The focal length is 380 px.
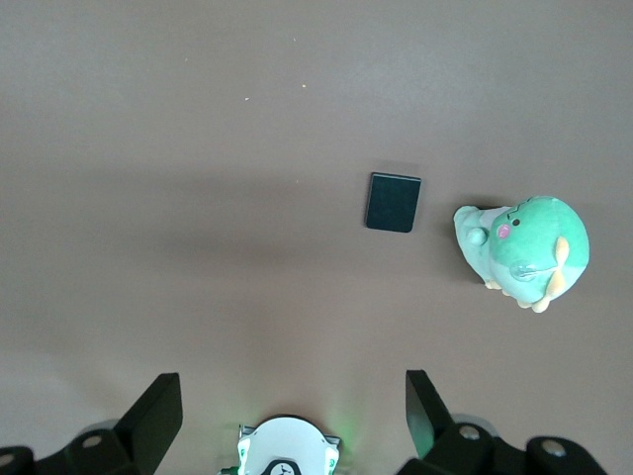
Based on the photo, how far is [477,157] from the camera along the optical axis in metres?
0.55

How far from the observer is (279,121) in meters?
0.55

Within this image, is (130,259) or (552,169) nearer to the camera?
(552,169)

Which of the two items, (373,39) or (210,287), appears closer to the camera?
(373,39)

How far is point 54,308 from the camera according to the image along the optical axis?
0.66m

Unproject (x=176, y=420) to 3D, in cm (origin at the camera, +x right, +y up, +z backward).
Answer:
(-5.4, -6.9, -14.4)

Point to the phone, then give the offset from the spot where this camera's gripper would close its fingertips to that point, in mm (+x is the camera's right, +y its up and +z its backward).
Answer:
(393,202), offset (122, 114, -407)

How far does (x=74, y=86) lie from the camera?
54.9 cm

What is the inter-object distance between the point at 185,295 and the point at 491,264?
47.0cm

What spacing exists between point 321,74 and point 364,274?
0.999ft

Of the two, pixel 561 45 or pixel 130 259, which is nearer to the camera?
pixel 561 45

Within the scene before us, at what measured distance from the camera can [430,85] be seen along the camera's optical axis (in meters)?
0.53

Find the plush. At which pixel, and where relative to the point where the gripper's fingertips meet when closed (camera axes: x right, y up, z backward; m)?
[523,249], offset (0.236, 0.048, -0.254)

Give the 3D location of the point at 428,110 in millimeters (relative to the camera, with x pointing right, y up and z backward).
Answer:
(155, 181, -537)

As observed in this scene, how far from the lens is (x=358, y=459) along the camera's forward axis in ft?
2.37

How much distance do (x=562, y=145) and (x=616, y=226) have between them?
0.506 feet

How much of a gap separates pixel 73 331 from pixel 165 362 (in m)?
0.17

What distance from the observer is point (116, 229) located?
0.61 m

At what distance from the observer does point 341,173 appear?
569 millimetres
